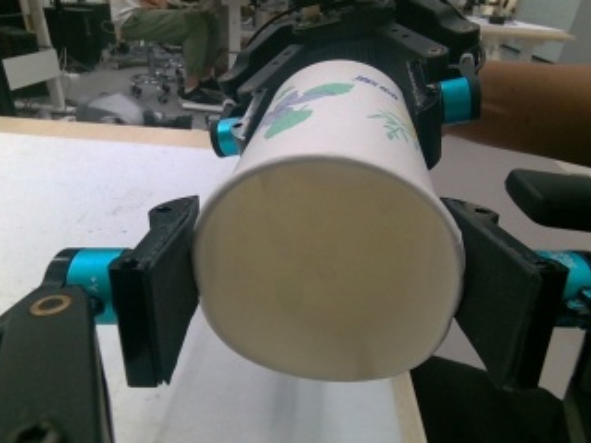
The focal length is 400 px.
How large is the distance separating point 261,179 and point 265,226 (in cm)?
1.0

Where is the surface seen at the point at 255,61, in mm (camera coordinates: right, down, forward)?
(-19, -74, 185)

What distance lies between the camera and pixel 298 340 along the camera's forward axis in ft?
0.30

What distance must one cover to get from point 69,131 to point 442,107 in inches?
20.81

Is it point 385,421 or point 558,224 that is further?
point 558,224

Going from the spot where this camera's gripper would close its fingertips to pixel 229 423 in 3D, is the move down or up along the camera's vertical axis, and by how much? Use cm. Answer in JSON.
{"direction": "down", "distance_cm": 8.9}

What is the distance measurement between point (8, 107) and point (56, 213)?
110.8cm

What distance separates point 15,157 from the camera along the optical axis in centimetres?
42.4

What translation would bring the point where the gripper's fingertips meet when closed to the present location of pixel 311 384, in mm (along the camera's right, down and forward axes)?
(2, 79, 98)

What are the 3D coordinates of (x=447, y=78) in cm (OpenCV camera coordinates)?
(5.7, -5.3, 15.1)

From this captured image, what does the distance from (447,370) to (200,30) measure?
271.5cm

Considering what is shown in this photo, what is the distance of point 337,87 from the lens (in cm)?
10.6

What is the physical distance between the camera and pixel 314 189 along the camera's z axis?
77mm

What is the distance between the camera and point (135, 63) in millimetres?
3448

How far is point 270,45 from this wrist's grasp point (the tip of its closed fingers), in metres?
0.12

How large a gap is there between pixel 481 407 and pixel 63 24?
380.8 centimetres

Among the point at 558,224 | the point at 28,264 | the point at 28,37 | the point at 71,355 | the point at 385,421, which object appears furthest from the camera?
the point at 28,37

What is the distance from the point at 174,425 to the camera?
0.19m

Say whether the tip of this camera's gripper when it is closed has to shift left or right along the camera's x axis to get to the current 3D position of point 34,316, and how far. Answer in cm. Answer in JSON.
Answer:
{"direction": "left", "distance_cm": 4.8}

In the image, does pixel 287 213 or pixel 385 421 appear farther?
pixel 385 421

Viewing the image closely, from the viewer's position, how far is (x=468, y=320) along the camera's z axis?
3.33 inches

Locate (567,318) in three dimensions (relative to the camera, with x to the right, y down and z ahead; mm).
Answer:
(50, 18, 75)

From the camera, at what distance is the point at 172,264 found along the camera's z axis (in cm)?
7.8

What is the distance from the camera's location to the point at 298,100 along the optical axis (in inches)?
4.00

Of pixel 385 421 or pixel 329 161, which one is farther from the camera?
pixel 385 421

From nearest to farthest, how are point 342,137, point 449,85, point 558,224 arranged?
point 342,137, point 449,85, point 558,224

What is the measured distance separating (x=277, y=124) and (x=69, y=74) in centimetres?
362.4
